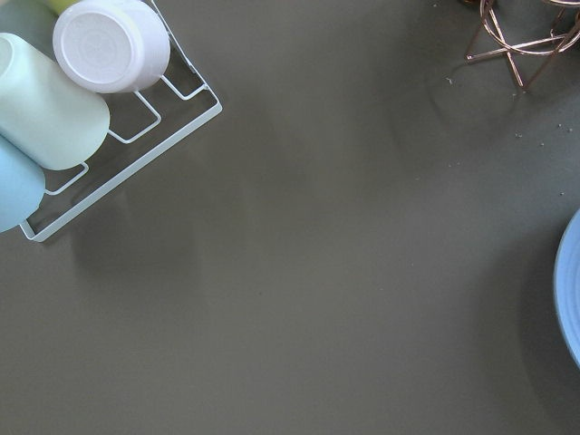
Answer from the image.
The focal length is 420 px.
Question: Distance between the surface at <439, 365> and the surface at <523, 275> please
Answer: Approx. 10.5 centimeters

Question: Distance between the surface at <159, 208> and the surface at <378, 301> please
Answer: Approx. 22.2 centimeters

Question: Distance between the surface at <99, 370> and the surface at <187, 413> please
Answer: Approx. 9.0 centimeters

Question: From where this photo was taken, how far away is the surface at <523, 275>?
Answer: Approx. 36.1 centimeters

